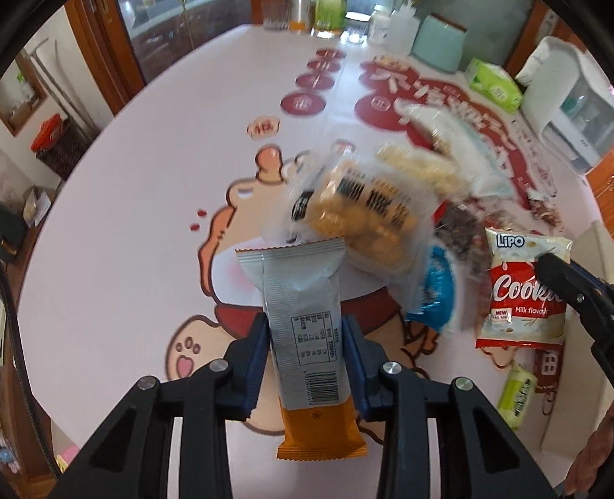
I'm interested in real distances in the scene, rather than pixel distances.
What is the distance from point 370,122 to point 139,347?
1.040ft

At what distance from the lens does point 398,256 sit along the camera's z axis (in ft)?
0.49

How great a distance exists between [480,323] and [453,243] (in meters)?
0.07

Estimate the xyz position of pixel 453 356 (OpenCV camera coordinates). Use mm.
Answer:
(117, 84, 155)

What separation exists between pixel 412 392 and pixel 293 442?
3.06 inches

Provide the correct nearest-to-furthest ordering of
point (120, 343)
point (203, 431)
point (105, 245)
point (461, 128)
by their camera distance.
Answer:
point (203, 431) < point (120, 343) < point (105, 245) < point (461, 128)

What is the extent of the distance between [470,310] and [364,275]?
0.10 meters

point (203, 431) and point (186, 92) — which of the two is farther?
point (186, 92)

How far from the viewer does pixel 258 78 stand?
0.28 metres

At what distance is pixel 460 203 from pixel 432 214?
0.04 meters

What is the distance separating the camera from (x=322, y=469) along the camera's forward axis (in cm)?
12.0

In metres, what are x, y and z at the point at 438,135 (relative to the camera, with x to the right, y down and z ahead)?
(0.135, -0.117, 0.204)

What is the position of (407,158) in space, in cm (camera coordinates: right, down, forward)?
(8.2, -7.5, 17.8)

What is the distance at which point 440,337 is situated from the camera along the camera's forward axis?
162 millimetres

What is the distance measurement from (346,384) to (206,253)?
0.14 metres

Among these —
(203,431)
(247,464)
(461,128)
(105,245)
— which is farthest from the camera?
(461,128)

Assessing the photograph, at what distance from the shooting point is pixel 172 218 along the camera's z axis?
0.619 ft

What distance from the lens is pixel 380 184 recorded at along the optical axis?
0.16 meters

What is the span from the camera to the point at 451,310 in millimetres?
148

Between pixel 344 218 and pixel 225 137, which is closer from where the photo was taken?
pixel 344 218

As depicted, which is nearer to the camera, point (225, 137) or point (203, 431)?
point (203, 431)

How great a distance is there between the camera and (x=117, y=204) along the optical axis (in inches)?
7.60

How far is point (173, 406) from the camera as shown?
0.191 feet
